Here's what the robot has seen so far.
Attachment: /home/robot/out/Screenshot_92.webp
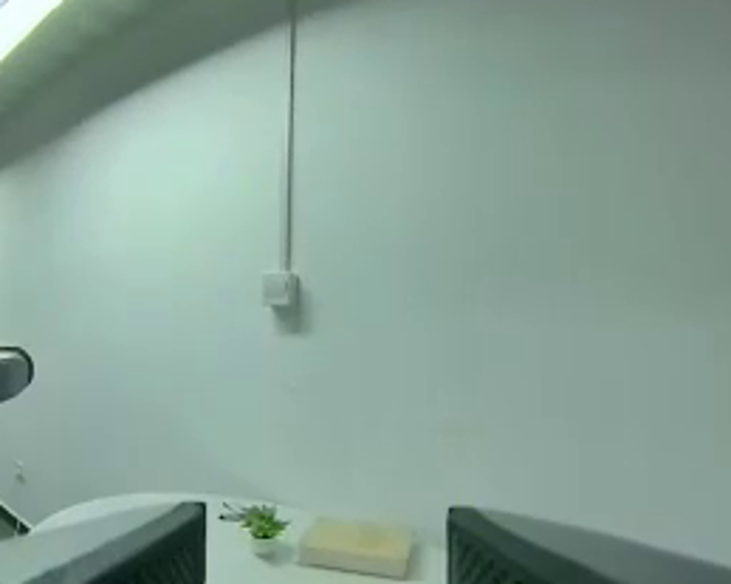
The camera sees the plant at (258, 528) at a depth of 0.800m.
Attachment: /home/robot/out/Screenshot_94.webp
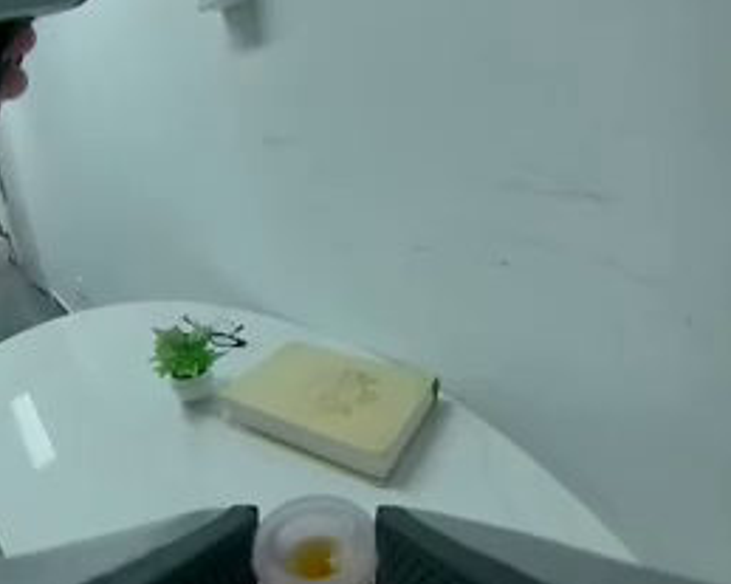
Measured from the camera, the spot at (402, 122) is 0.492m away.
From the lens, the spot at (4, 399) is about 0.547m away.
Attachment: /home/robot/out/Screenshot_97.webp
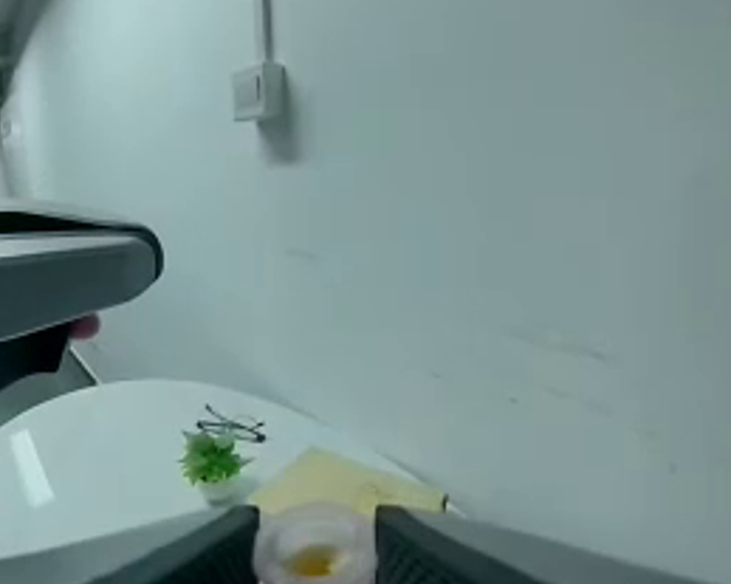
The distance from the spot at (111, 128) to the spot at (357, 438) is 1.184m.
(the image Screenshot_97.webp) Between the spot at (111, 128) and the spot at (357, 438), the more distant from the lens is the spot at (111, 128).
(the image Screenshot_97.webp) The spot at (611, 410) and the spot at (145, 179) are 1.152m apart.
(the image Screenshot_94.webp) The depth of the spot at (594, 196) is 0.386m.
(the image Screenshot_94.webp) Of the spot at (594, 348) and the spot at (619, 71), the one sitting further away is the spot at (594, 348).
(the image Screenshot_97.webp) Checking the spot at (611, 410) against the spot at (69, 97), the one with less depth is the spot at (611, 410).
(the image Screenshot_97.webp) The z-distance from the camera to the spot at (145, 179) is 1.050m.
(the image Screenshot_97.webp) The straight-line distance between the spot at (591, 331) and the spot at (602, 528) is 0.253m.
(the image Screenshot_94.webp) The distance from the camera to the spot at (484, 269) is 0.490m.
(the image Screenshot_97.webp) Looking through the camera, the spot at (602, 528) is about 0.458m away.
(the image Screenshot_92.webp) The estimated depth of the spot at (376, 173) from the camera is 1.051m.
